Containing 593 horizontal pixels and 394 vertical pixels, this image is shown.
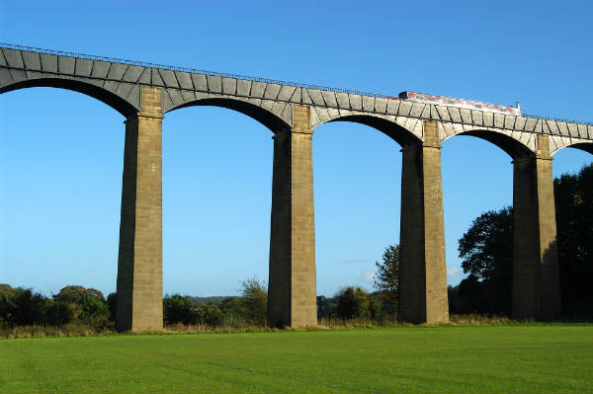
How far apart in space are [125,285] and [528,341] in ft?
72.3

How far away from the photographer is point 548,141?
56.4 m

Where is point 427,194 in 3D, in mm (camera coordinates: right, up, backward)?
(8985, 203, -49094)

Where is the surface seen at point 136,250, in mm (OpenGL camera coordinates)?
(-8581, -2869, -38469)

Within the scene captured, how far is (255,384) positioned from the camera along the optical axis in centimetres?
1254

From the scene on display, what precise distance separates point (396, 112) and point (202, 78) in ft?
46.5

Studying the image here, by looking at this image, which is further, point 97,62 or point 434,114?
point 434,114

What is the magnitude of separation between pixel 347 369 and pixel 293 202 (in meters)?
28.9

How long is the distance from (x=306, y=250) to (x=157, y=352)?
22.8 m

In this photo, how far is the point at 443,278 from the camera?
1924 inches

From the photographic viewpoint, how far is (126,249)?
3934 centimetres

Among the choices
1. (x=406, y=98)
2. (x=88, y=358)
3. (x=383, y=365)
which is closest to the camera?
(x=383, y=365)

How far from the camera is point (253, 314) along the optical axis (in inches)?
2180

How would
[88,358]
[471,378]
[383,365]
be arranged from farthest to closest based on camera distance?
1. [88,358]
2. [383,365]
3. [471,378]

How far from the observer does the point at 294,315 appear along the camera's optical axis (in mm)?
42406

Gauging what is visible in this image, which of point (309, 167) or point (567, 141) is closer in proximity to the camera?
point (309, 167)

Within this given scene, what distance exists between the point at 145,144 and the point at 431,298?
70.9ft

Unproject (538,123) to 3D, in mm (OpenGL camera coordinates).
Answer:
(18965, 5740, -56156)

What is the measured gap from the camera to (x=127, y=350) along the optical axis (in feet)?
74.5

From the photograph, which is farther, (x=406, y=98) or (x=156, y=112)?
(x=406, y=98)

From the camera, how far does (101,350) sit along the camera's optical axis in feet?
74.6

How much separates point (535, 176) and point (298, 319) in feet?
78.8

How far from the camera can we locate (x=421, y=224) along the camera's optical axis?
160 ft
